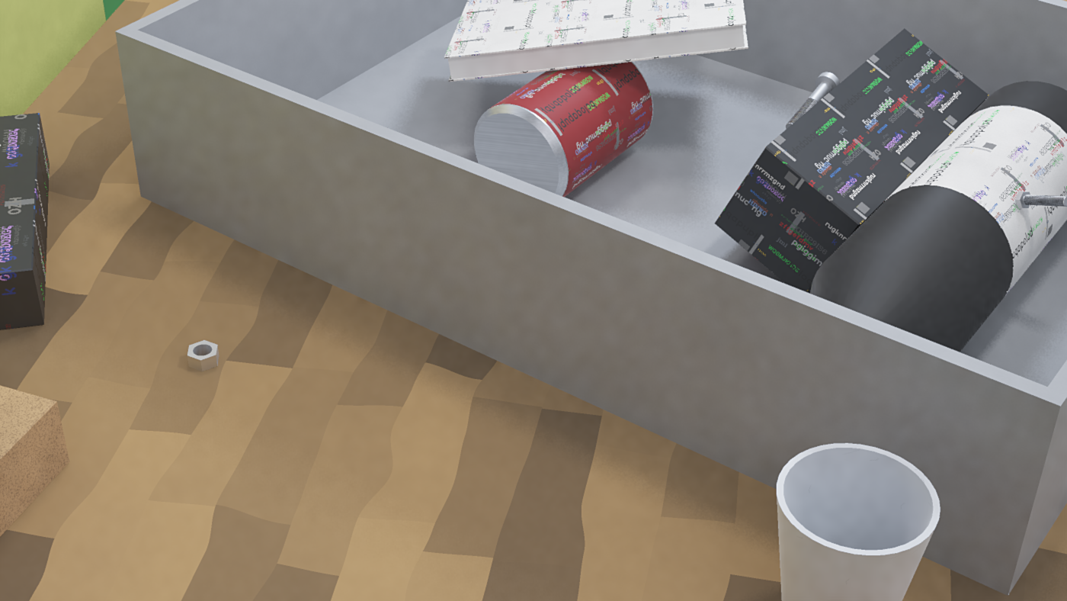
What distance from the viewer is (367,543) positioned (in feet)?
2.590

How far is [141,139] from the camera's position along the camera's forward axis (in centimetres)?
101.1

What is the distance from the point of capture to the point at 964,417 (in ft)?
2.399

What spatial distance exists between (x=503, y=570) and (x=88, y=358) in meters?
0.289

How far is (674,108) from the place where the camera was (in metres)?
1.143

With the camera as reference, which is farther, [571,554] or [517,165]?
[517,165]

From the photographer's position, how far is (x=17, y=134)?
102.5cm

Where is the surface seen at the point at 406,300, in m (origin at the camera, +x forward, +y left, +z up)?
(0.932, 0.075, 0.000)

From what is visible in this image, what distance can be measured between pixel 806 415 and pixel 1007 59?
39.5 cm

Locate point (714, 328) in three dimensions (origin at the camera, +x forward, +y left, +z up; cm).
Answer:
(79.7, -9.1, -1.4)

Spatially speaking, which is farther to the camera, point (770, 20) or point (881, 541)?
point (770, 20)

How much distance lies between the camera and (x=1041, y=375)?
0.901 metres

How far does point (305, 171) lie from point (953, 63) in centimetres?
46.0

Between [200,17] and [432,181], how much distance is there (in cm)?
24.6

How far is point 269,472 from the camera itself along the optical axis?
830mm

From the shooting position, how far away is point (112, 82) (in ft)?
3.830
